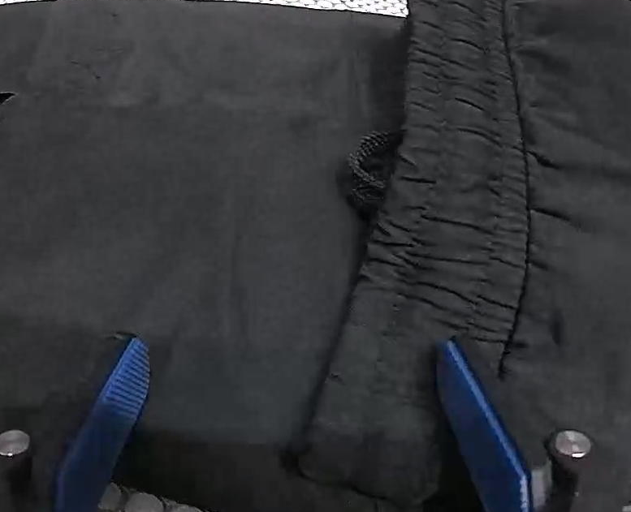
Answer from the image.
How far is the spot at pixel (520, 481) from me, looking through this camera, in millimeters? 78
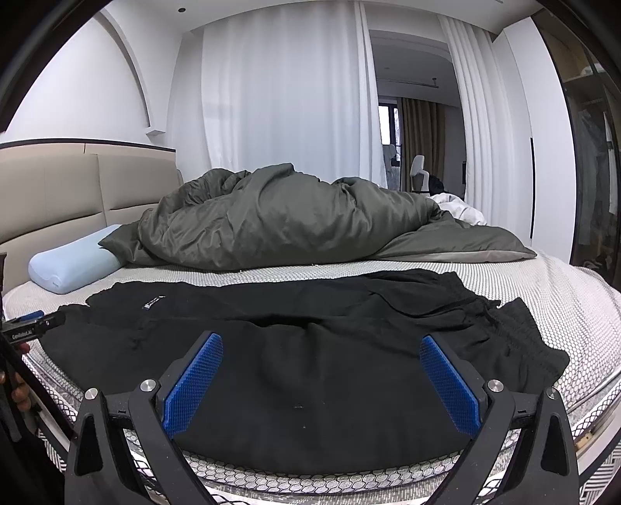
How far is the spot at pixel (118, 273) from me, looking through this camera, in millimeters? 723
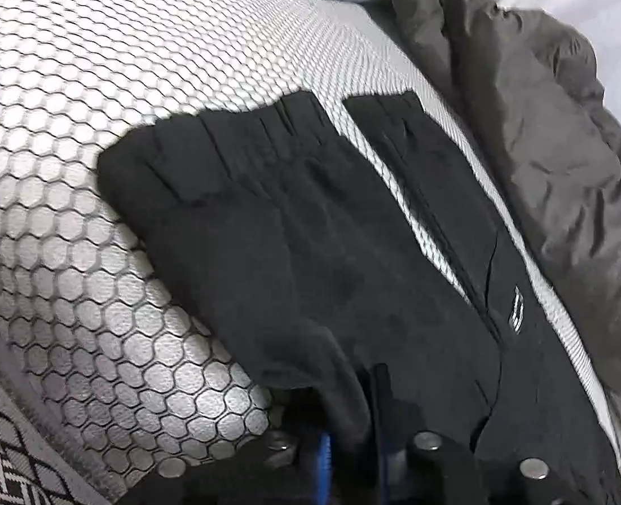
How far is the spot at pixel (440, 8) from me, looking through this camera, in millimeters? 508
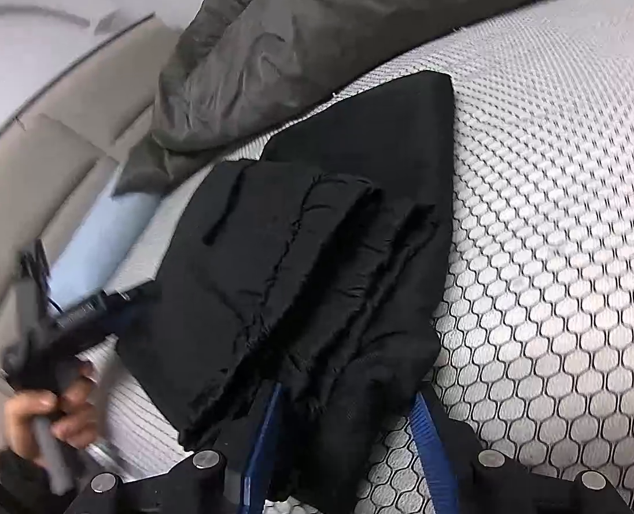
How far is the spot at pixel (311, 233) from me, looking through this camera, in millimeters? 185
